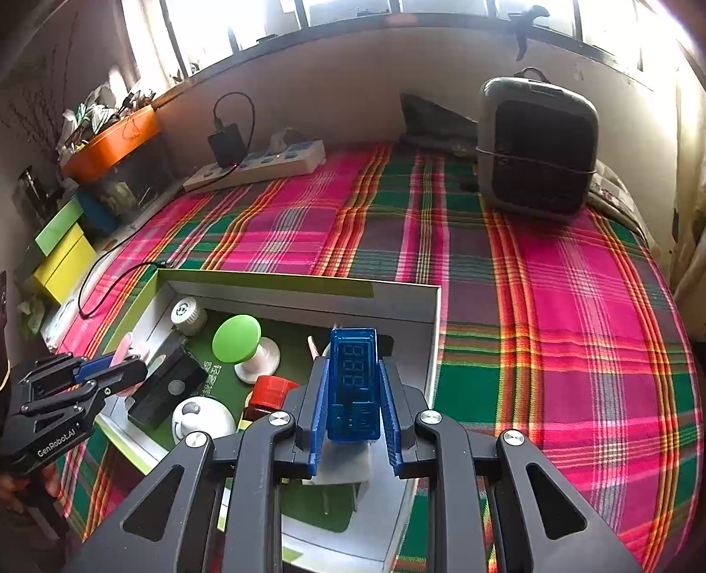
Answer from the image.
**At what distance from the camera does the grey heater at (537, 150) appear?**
17.1 cm

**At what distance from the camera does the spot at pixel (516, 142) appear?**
17.7 cm

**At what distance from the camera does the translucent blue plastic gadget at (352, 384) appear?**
11.6 cm

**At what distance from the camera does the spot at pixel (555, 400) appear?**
11.7 cm

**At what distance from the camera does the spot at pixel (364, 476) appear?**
9.9 cm

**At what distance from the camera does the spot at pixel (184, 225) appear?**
33.7 cm

